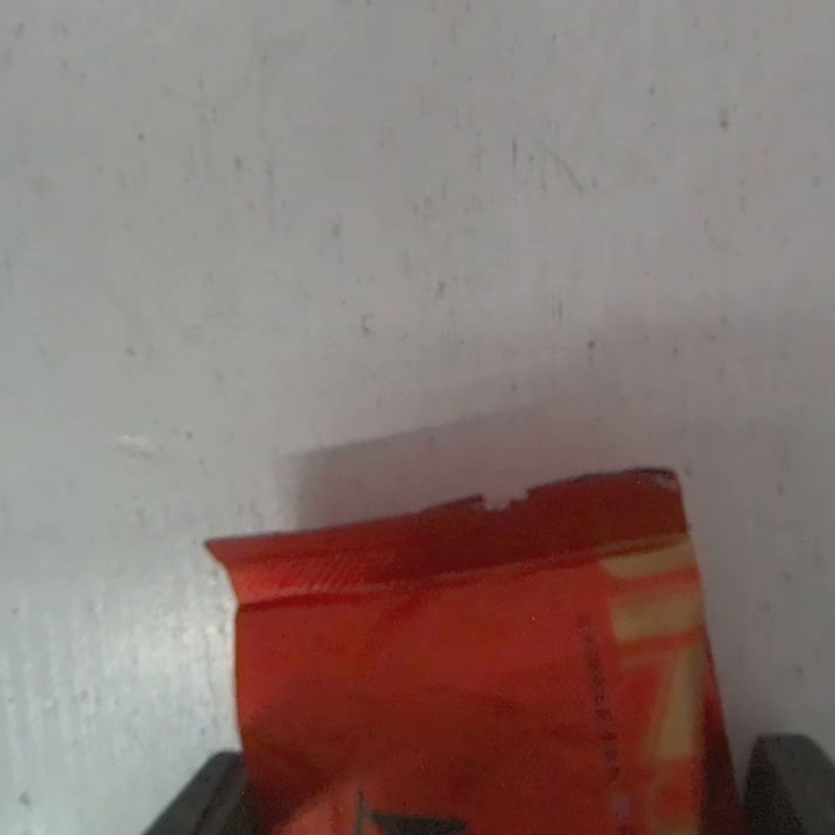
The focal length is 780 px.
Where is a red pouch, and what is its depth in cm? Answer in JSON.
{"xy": [490, 771], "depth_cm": 7.5}
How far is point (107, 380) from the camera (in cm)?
10.6
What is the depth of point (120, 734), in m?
0.109
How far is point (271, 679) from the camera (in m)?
0.079
